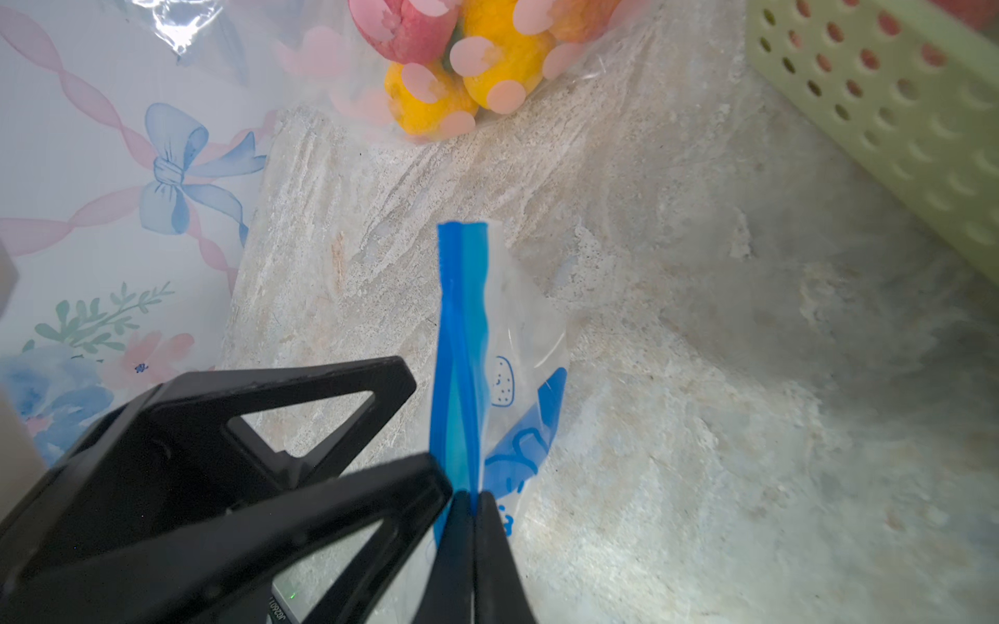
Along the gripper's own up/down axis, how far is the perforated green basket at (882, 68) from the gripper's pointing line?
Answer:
4.0 inches up
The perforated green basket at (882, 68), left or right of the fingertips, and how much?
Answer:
5.1 inches right
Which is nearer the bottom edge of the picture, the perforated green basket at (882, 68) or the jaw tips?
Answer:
the jaw tips
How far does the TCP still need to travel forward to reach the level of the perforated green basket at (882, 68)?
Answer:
2.8 inches
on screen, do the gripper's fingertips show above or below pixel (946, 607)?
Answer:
above
